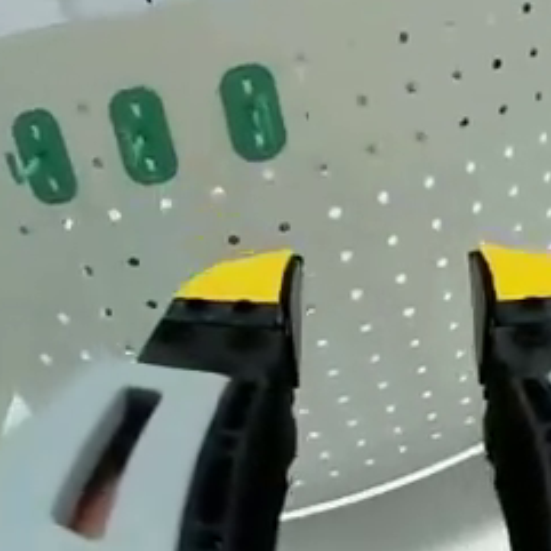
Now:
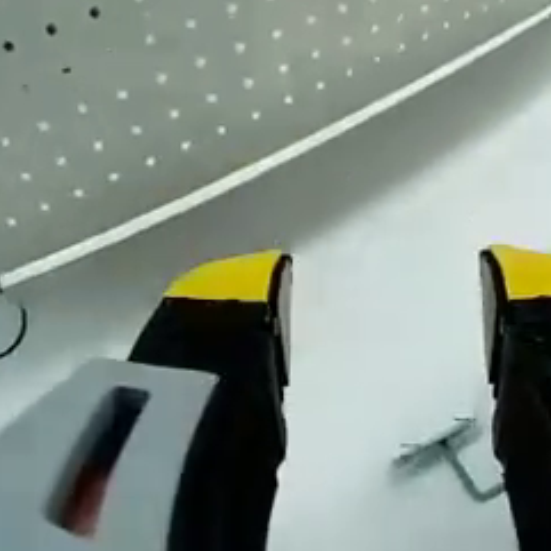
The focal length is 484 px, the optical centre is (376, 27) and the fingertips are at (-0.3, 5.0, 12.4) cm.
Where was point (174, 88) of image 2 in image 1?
[343, 377]
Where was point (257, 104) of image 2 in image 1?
[430, 389]
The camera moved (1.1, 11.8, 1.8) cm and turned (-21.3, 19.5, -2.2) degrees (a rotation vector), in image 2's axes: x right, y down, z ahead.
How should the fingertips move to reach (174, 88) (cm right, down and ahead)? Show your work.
Match in image 1: (343, 377)
Lens distortion: too large to triangulate
Depth ≈ 26.6 cm
Right of the camera ≈ -11.9 cm
Down from the camera ≈ 3.6 cm
From the fingertips = (right, down, depth) - fingertips = (-11.9, 3.6, 26.6) - (-0.3, 5.0, 12.4) = (-11.6, -1.4, 14.2) cm
Would the fingertips close on that exact spot? no
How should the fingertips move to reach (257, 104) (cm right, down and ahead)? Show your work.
Match in image 1: (430, 389)
Lens distortion: too large to triangulate
Depth ≈ 30.9 cm
Right of the camera ≈ -7.9 cm
Down from the camera ≈ 5.0 cm
From the fingertips = (right, down, depth) - fingertips = (-7.9, 5.0, 30.9) - (-0.3, 5.0, 12.4) = (-7.6, 0.0, 18.5) cm
Would the fingertips close on that exact spot? no
